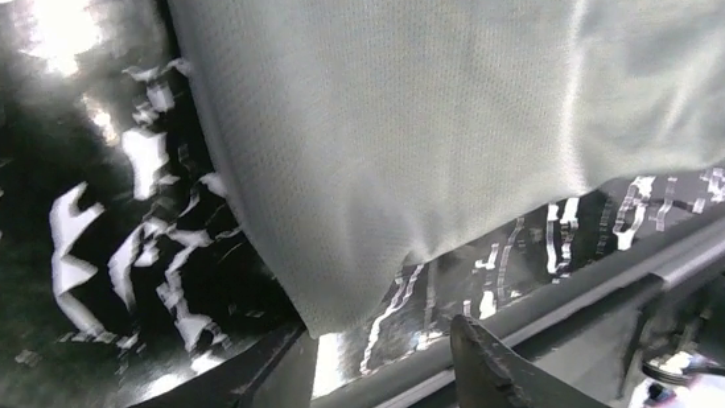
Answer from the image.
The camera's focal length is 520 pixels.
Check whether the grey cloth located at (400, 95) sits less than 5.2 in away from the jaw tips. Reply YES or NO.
YES
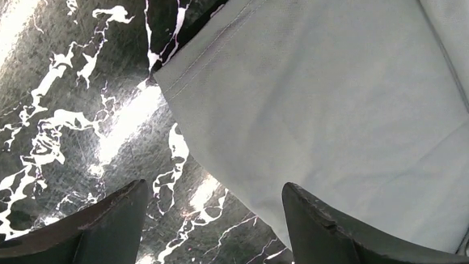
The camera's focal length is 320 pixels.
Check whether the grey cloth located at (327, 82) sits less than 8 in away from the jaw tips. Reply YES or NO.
YES
